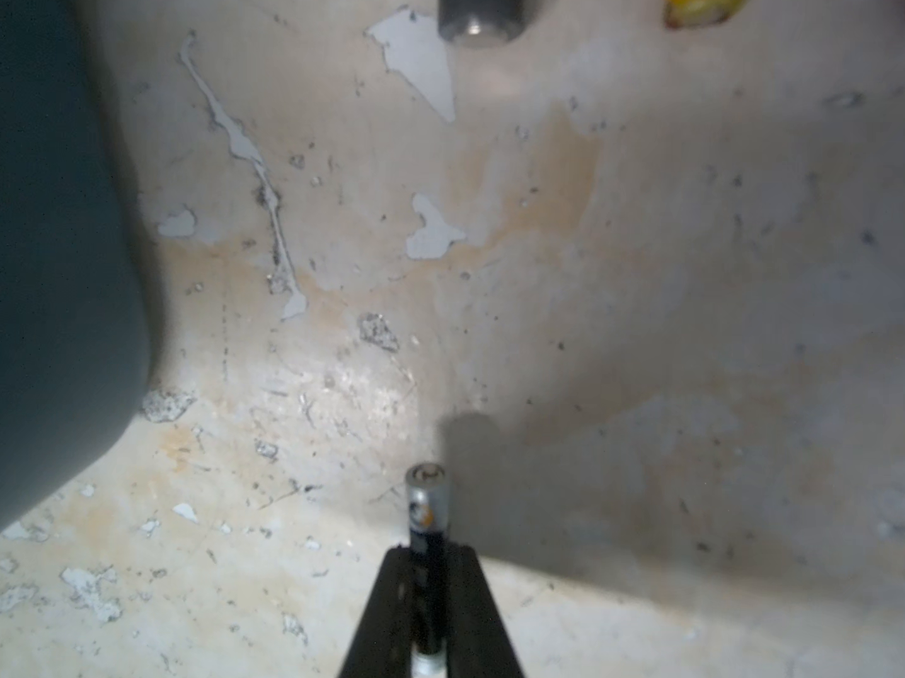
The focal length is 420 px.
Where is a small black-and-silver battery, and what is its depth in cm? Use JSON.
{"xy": [481, 9], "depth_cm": 6.1}
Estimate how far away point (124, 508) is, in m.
0.126
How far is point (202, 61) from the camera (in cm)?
8.4
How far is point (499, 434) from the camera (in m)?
0.092
